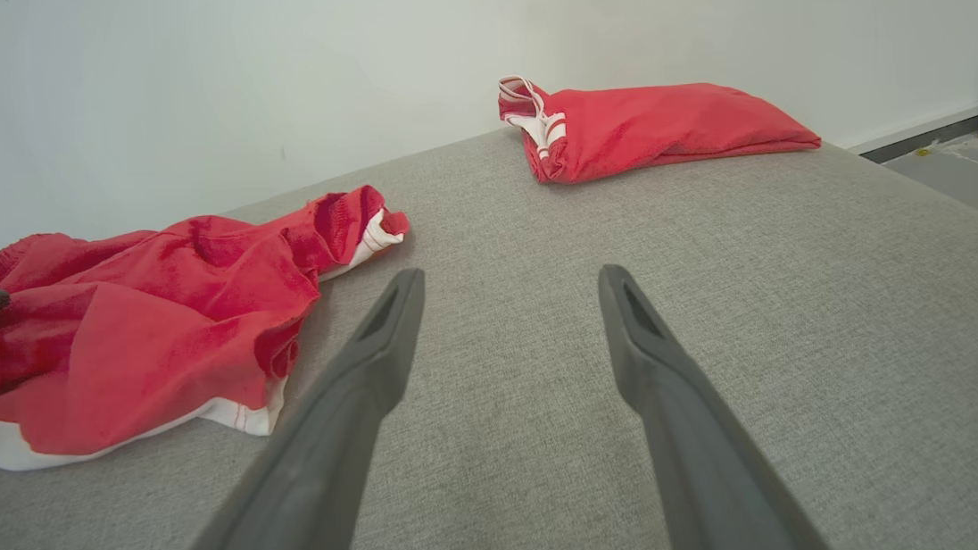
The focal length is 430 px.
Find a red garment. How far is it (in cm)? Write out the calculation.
Position in the image: (600, 133)
Opposite edges: (522, 129), (819, 139)
Apparent size = √((819 - 522)² + (139 - 129)²) = 297 px
Real size ≈ 22.5 cm
Depth = focal length · real size / apparent size = 430 · 22.5 / 297 = 32.6 cm
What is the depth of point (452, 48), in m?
0.556
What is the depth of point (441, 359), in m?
0.207
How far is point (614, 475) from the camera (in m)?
0.156
